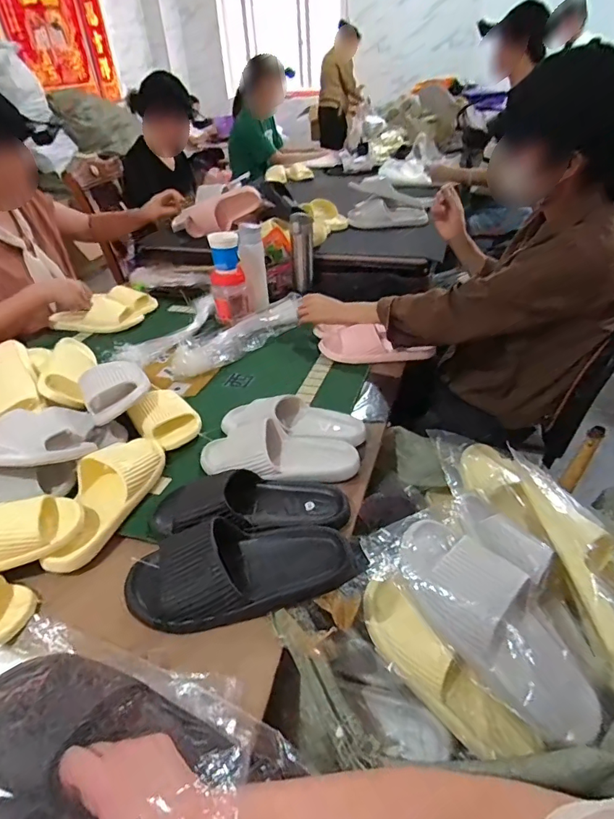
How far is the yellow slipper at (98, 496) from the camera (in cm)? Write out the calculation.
Opposite edges: (152, 439), (42, 569)
Physical size parallel to the image plane ≈ 25.4 cm
Size in pixels = sqrt((152 - 42)^2 + (569 - 439)^2) = 170 px
Focal length ≈ 460 px
Depth = focal length * physical size / size in pixels = 460 * 25.4 / 170 = 68.7 cm
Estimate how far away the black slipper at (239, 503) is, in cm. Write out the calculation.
Opposite edges: (155, 512), (350, 505)
Physical size parallel to the image plane ≈ 27.4 cm
Size in pixels = sqrt((350 - 155)^2 + (512 - 505)^2) = 195 px
Depth = focal length * physical size / size in pixels = 460 * 27.4 / 195 = 64.6 cm
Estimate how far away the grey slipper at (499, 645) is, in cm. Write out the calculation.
Opposite edges: (407, 529), (601, 728)
Physical size parallel to the image plane ≈ 31.7 cm
Size in pixels = sqrt((601 - 407)^2 + (728 - 529)^2) = 278 px
Depth = focal length * physical size / size in pixels = 460 * 31.7 / 278 = 52.5 cm
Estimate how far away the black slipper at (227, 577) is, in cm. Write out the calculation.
Opposite edges: (127, 608), (348, 541)
Physical size parallel to the image plane ≈ 28.7 cm
Size in pixels = sqrt((348 - 127)^2 + (608 - 541)^2) = 231 px
Depth = focal length * physical size / size in pixels = 460 * 28.7 / 231 = 57.2 cm
